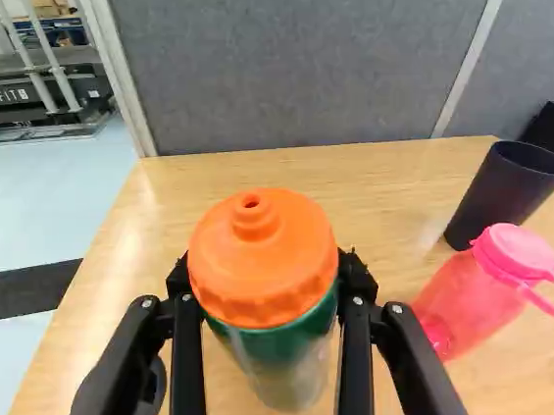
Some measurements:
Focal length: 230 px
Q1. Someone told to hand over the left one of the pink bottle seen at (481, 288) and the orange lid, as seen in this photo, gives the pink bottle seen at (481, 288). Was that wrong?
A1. yes

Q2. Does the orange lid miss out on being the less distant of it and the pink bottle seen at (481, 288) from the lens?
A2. no

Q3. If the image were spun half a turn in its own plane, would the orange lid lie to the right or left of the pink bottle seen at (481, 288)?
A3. right

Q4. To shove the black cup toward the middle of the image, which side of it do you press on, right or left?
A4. right

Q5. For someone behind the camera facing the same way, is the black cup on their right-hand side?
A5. yes

